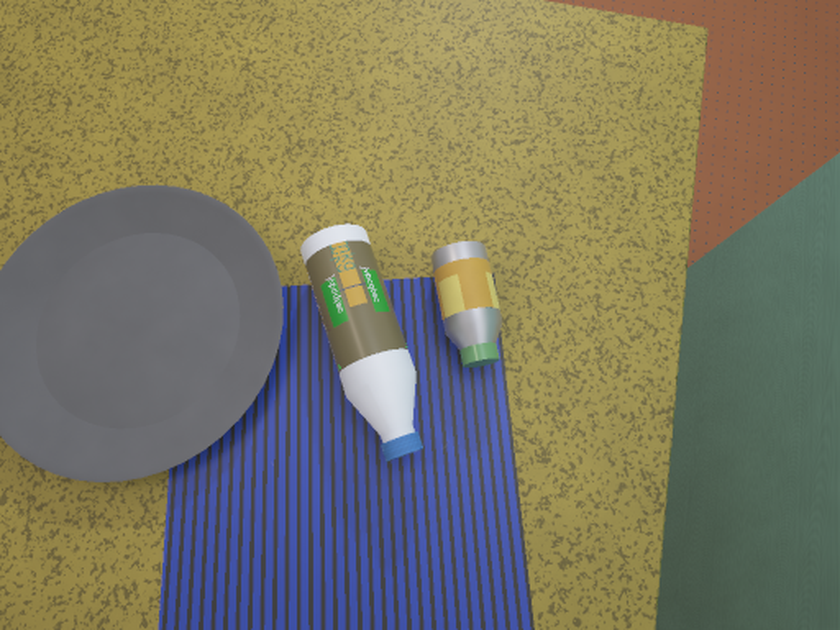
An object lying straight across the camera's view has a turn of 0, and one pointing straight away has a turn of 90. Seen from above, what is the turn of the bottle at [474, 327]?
80°.
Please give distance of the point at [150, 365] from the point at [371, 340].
200 millimetres.
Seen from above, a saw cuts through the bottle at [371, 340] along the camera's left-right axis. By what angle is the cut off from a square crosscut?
18°.
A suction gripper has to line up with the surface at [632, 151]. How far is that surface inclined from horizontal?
0°.
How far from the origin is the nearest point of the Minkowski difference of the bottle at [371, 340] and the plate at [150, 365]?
26 millimetres.
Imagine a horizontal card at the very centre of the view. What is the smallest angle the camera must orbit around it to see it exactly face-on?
16°.
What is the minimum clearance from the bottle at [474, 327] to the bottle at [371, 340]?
34 millimetres.
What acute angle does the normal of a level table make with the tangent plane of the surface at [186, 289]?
90°.
